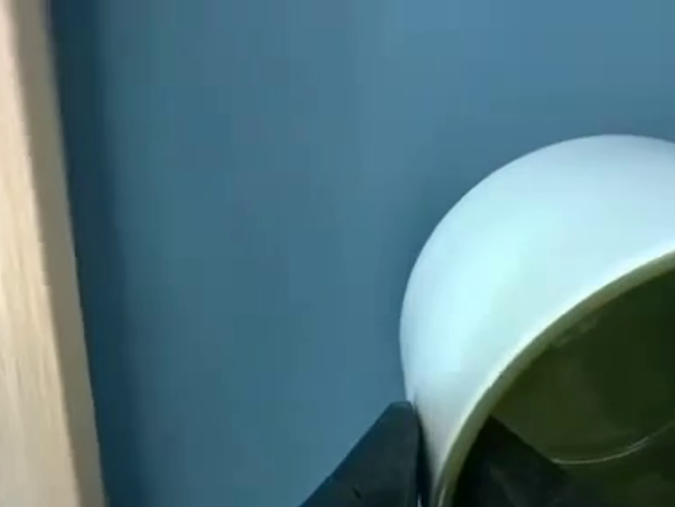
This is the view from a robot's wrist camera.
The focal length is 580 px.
Work out how much the end effector should move sideways and vertically to point at the white mug near (611, 211). Answer in cm.
Answer: Right: 2.6 centimetres, then up: 4.2 centimetres.
Work out how much the end effector should move sideways and vertically to point at the cream mug near (674, 306). Answer in cm.
Answer: Right: 6.2 centimetres, then up: 1.2 centimetres.
How far to go forward till I'm level with the cream mug near (674, 306) in cm?
Answer: 3.9 centimetres.
